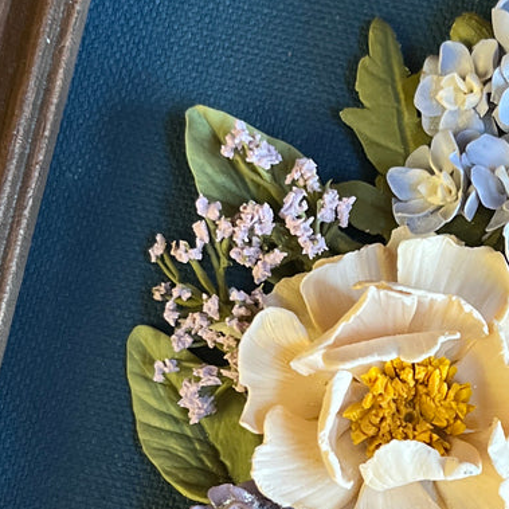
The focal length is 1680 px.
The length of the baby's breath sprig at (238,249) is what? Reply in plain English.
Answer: I'd put the baby's breath sprig at (238,249) at 3.5 cm.
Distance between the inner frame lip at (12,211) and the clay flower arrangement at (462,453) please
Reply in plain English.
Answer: Estimated: 6.7 cm.
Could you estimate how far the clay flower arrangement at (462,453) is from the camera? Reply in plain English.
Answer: I'd estimate 20.9 cm.
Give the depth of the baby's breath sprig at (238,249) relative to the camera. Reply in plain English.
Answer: Roughly 22.0 cm.
